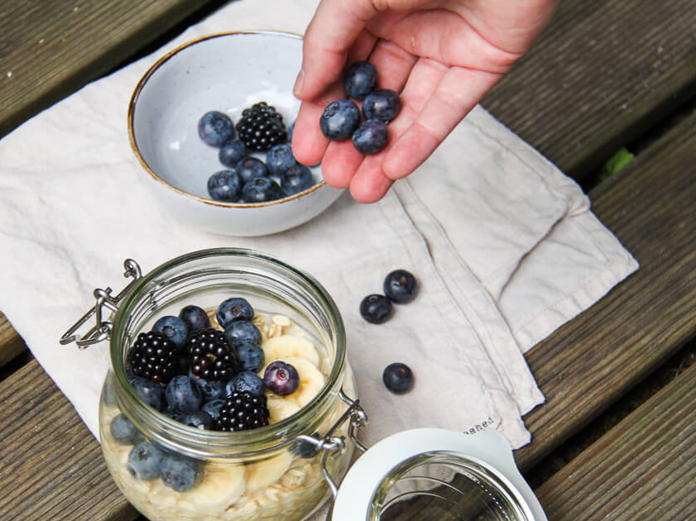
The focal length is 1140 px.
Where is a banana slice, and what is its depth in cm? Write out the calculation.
Pixel: (217, 489)
Endpoints: (190, 506), (245, 470)
Size in the image = √((245 − 190)² + (506 − 470)²) = 66 px
Physical size ≈ 2.7 cm
Distance from the camera = focal length × physical size / size in the image = 1140 × 2.7 / 66 = 46.6 cm
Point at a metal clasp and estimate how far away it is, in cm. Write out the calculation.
Pixel: (338, 440)
Endpoints: (322, 475), (356, 399)
Size in the image = √((356 − 322)² + (475 − 399)²) = 83 px
Physical size ≈ 3.5 cm
Distance from the camera = focal length × physical size / size in the image = 1140 × 3.5 / 83 = 48.1 cm
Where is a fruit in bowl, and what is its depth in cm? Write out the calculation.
Pixel: (222, 145)
Endpoints: (194, 40), (261, 235)
Size in the image = √((261 − 194)² + (235 − 40)²) = 206 px
Physical size ≈ 11.6 cm
Distance from the camera = focal length × physical size / size in the image = 1140 × 11.6 / 206 = 64.2 cm
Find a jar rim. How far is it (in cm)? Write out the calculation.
Pixel: (227, 438)
Endpoints: (111, 364), (343, 373)
Size in the image = √((343 − 111)² + (373 − 364)²) = 232 px
Physical size ≈ 9.3 cm
Distance from the camera = focal length × physical size / size in the image = 1140 × 9.3 / 232 = 45.7 cm
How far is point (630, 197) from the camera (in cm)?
64.6
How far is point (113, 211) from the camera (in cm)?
62.5
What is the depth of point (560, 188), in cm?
63.9
